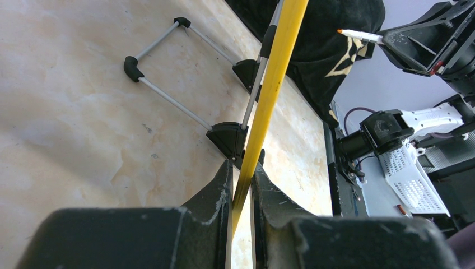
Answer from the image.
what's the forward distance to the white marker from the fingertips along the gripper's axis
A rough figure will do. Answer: 222 millimeters
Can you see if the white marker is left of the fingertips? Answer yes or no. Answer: No
